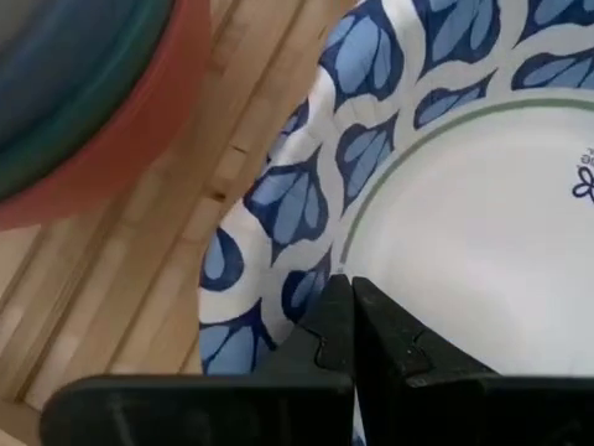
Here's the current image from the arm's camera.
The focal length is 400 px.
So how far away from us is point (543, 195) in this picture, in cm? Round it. It's about 13 cm away.
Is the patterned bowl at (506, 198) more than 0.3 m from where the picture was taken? nope
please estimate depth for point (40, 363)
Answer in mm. Roughly 166 mm.
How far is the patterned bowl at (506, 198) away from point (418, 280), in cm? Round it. I'd say 4 cm.
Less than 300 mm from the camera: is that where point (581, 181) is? yep
